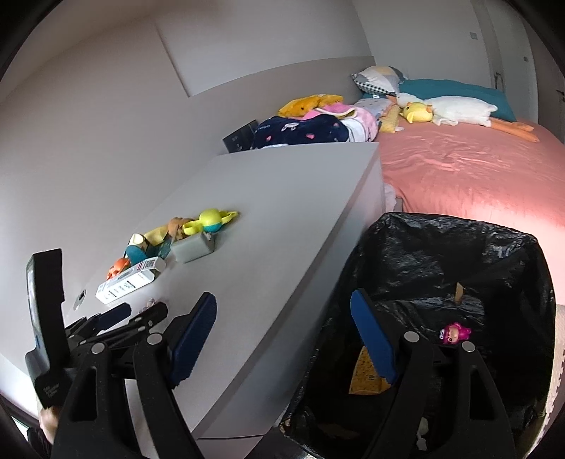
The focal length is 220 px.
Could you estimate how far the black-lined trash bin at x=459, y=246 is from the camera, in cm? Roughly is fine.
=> The black-lined trash bin at x=459, y=246 sits about 27 centimeters away.
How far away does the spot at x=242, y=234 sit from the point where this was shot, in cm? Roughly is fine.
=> That's 28 centimeters.
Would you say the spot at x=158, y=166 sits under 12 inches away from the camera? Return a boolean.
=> False
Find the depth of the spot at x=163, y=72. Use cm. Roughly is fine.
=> Looks like 41 centimeters.
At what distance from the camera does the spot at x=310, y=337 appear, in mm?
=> 234 millimeters or so.
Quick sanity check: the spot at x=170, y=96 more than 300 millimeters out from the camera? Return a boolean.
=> True
